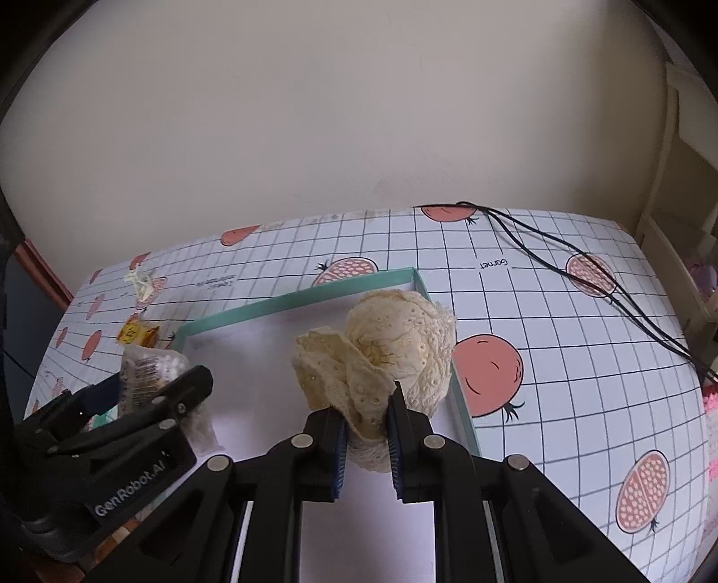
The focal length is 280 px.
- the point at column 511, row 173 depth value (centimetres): 30
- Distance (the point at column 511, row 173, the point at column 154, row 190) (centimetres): 62
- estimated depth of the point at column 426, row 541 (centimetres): 12
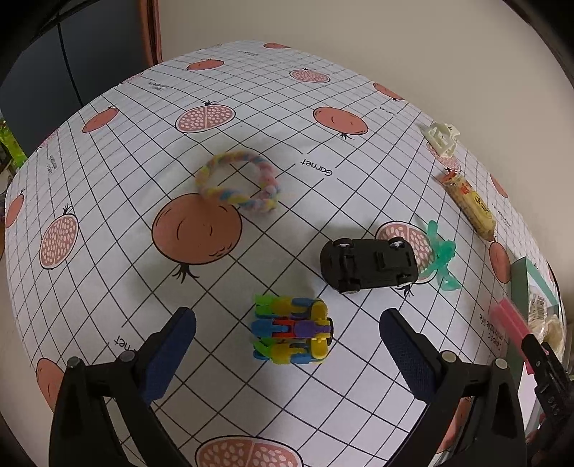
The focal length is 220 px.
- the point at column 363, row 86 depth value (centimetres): 31
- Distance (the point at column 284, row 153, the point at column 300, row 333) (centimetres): 16
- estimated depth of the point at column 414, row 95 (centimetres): 33
